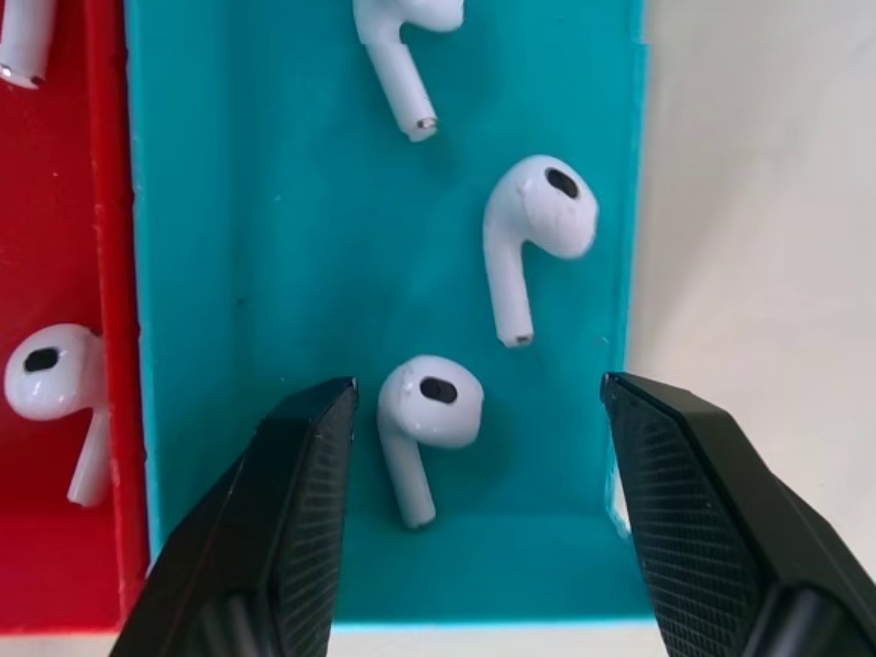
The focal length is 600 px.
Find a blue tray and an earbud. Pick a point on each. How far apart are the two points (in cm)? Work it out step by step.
Blue tray: pixel (310, 254), depth ≈ 11.7 cm
Earbud: pixel (431, 399), depth ≈ 11.0 cm
Difference across the image ≈ 3.7 cm
Depth difference = 11.7 − 11.0 = 0.7 cm
Distance = √(difference across the image² + depth difference²) = √(3.7² + 0.7²) = 3.8 cm
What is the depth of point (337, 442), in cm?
8.6
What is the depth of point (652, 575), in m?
0.085
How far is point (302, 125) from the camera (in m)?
0.115
